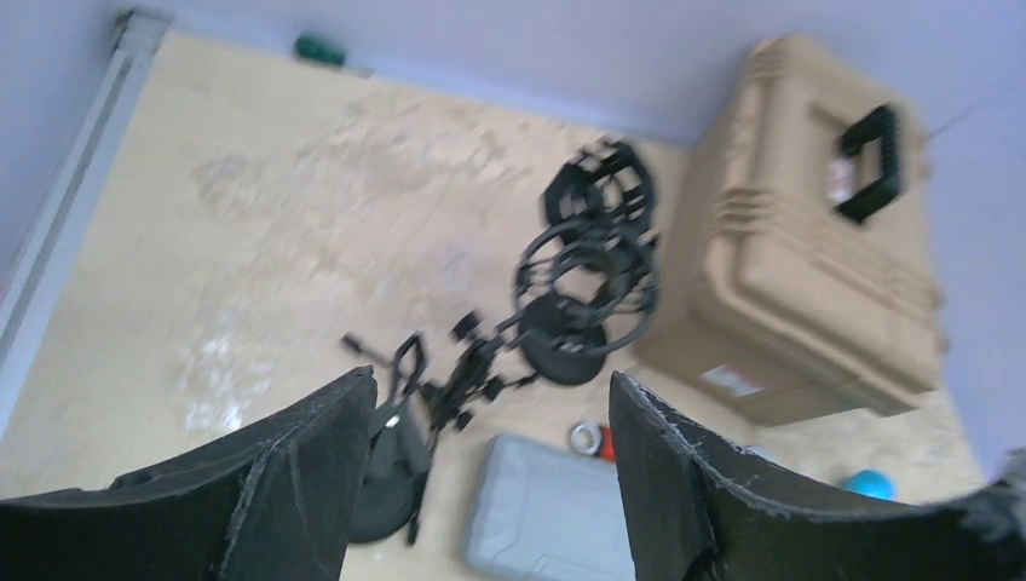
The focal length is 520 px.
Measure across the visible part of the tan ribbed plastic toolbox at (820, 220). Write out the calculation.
Physical span ≈ 44.4 cm
Edges: (772, 423), (856, 73)
Span in pixels = sqrt((856 - 772)^2 + (423 - 73)^2) = 360 px
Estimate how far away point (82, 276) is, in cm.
45.7
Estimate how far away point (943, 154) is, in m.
0.841
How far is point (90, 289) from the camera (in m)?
0.455
